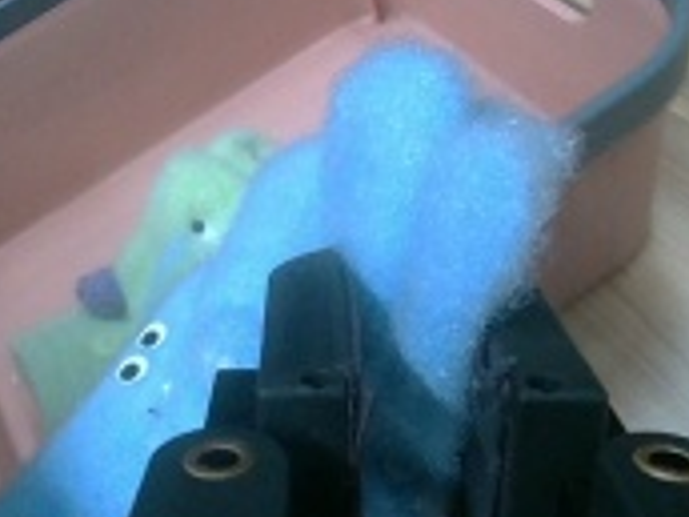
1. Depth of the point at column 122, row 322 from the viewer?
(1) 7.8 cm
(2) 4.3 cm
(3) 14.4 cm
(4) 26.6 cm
(4)
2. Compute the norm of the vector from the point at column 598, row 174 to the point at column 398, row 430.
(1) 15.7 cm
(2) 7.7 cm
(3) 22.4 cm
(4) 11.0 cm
(1)
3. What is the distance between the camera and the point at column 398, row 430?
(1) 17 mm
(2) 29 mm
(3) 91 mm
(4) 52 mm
(3)
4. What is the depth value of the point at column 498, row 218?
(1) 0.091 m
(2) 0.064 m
(1)
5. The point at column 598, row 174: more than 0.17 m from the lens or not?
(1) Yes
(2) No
(1)
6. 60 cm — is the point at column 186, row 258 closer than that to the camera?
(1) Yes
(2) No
(1)
